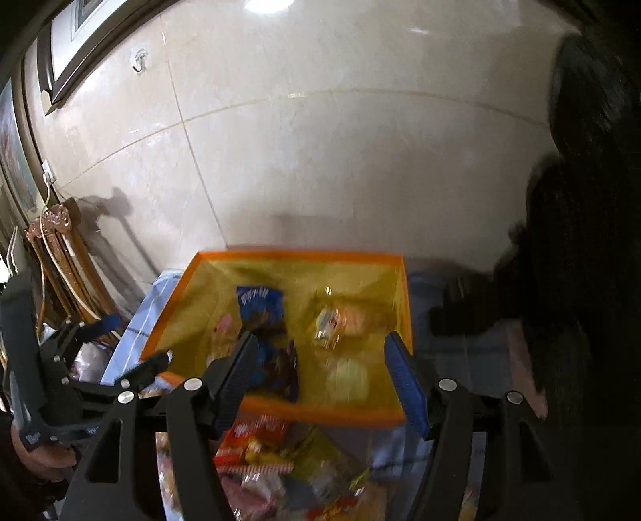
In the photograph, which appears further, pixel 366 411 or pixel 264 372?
pixel 264 372

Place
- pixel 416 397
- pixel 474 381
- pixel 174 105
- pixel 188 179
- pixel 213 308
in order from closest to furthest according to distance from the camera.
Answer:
pixel 416 397
pixel 174 105
pixel 474 381
pixel 188 179
pixel 213 308

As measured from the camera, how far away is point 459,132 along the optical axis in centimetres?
22.7

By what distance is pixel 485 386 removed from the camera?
0.939 feet

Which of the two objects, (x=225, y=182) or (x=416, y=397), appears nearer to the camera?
(x=416, y=397)

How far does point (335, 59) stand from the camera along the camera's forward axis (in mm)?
197

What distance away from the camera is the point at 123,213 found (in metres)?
0.428

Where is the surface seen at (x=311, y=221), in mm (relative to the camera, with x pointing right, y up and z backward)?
(-17, 78, -372)

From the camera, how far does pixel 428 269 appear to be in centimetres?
39.5

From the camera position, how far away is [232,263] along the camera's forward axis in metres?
0.397

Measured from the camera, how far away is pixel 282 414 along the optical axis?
25.3 cm

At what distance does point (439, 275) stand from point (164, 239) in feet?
1.855

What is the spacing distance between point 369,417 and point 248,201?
1.101 feet

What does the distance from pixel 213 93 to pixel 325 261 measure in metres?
0.291

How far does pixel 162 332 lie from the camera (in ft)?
0.977

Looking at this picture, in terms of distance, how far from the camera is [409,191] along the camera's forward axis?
303mm

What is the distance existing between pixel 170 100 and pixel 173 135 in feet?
0.195

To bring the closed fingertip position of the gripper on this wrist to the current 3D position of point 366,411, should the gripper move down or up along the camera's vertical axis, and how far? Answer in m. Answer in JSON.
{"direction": "down", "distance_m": 0.093}

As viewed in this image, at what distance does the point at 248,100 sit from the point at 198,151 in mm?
117

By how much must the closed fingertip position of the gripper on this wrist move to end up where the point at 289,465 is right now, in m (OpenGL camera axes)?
(-0.037, -0.171, -0.076)

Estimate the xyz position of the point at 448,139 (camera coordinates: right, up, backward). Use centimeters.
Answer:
(15.2, 16.0, -23.8)

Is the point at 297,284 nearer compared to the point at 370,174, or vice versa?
the point at 370,174

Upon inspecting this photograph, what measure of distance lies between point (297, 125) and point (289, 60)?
0.087 metres

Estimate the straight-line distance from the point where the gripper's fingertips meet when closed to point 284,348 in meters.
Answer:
0.239

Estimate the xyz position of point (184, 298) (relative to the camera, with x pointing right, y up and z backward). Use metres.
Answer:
(-0.219, -0.041, -0.350)

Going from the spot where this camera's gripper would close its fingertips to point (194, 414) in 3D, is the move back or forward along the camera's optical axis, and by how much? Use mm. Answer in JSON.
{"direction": "back", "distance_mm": 71}

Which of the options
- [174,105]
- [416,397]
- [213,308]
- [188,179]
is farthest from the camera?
[213,308]
